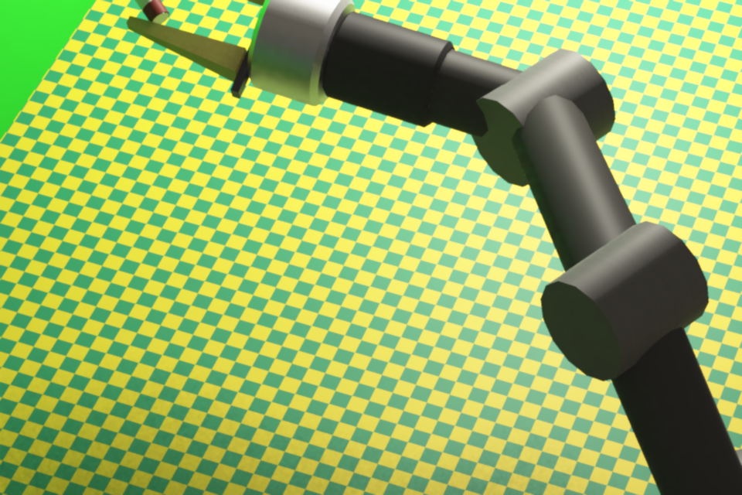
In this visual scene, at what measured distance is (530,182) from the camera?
1.664 metres

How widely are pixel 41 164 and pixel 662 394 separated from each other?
63.3cm

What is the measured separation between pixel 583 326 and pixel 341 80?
31.7 cm

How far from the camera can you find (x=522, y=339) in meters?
1.863

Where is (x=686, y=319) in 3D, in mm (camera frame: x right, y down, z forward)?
(180, 41, 1524)

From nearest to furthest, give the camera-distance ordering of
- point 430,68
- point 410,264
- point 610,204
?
point 610,204, point 430,68, point 410,264

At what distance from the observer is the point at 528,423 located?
1.811 m

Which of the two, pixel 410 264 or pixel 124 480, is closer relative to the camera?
pixel 124 480

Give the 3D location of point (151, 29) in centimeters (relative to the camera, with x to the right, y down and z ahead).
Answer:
(-14.7, -14.6, 178.6)

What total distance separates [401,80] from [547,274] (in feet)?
0.779

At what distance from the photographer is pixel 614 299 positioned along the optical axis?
149.1 cm

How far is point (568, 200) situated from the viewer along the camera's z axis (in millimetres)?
1598

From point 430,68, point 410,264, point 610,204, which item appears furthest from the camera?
point 410,264

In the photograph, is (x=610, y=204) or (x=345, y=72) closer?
(x=610, y=204)

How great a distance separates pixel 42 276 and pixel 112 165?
0.391 feet

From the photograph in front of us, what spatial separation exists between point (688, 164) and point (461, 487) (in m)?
0.351

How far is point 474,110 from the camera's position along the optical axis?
1732 mm

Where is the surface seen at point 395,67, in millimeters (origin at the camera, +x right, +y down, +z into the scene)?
(16, -117, 1737)

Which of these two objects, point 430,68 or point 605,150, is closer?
point 430,68

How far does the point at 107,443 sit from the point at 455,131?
38.5cm

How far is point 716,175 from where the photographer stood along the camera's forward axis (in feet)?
6.477

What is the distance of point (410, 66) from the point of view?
1735 mm

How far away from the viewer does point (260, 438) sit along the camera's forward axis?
1.801 m
